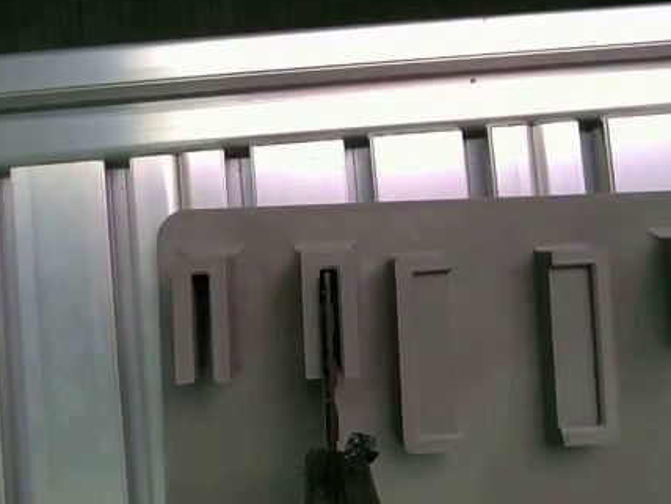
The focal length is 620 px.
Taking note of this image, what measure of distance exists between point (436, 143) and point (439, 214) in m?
0.025

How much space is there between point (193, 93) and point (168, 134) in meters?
0.016

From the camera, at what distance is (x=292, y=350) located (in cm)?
19.6

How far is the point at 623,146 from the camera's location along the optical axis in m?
0.212

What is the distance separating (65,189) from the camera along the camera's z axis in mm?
196

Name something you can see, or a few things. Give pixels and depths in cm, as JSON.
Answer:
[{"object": "ram", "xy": [330, 393], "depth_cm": 18.3}]

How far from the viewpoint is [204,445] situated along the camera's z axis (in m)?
0.195

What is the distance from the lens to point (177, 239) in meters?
0.193

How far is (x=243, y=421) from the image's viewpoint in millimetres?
196

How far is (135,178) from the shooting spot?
0.198 m

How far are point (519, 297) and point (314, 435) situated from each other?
0.078 m

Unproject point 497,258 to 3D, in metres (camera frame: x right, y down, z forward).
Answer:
(0.051, 0.002, 0.201)

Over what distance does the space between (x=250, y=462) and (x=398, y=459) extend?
0.046m

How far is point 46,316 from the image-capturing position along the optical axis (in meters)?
0.196

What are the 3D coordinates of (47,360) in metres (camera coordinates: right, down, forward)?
(-0.093, 0.035, 0.196)
